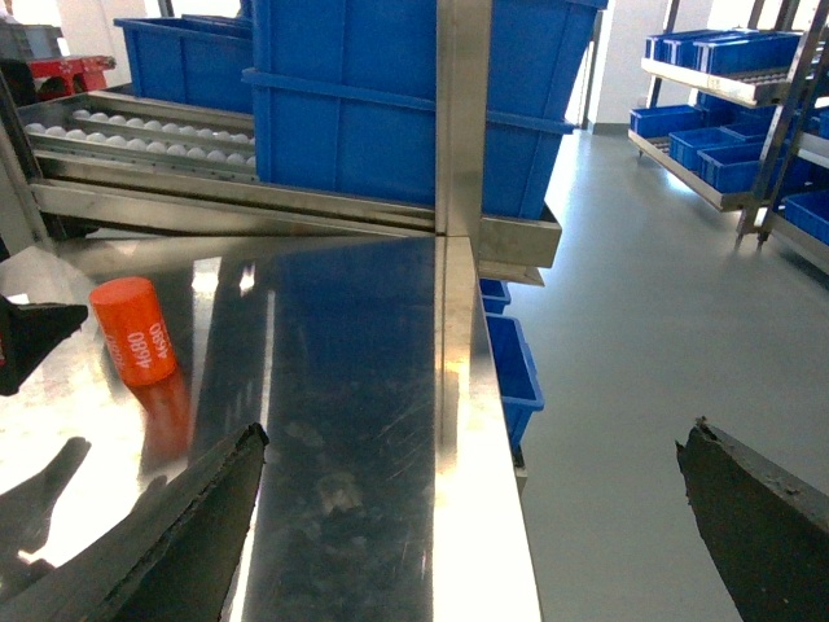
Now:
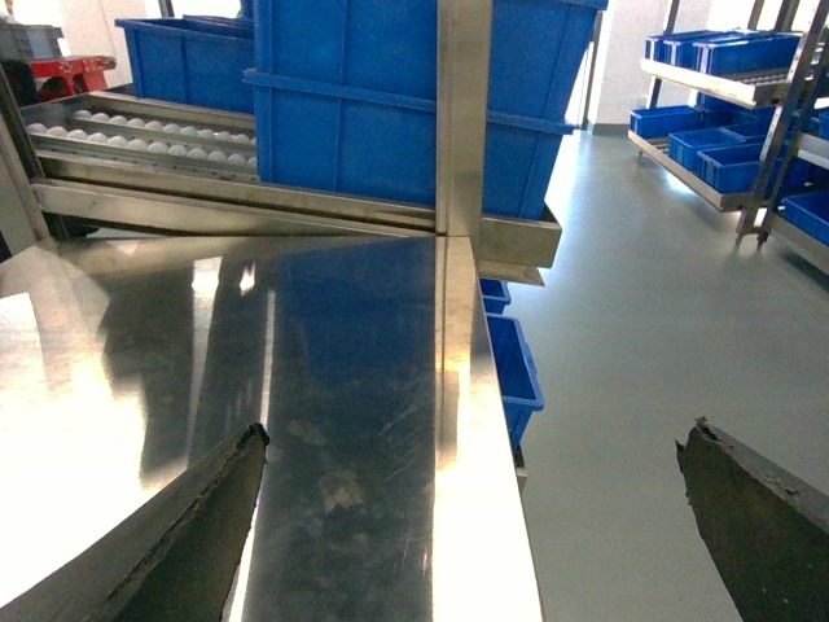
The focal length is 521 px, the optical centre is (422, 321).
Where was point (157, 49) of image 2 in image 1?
[156, 49]
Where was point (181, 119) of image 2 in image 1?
[180, 119]
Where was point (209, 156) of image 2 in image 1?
[208, 155]
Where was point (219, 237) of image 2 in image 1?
[218, 238]
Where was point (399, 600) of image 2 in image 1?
[398, 604]
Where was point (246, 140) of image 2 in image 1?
[245, 140]
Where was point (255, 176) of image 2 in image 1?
[254, 176]
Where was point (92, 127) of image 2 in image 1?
[91, 127]
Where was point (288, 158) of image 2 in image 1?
[287, 158]
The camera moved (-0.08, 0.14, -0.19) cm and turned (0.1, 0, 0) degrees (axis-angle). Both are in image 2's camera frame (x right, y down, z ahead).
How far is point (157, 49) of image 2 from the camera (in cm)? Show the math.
Same point in image 1: (156, 49)
Lens distortion: small
Without the rotation = (156, 49) rotated by (-0.1, 0, 0) degrees = (156, 50)
Parallax in x = 156 − 157 = -1 px, too small to triangulate
Depth by eye ≈ 113.9 cm
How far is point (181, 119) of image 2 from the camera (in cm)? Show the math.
Same point in image 1: (180, 119)
Lens distortion: small
Without the rotation = (180, 119) rotated by (-0.1, 0, 0) degrees = (180, 120)
Parallax in x = 180 − 181 = -1 px, too small to triangulate
Depth by eye ≈ 115.0 cm
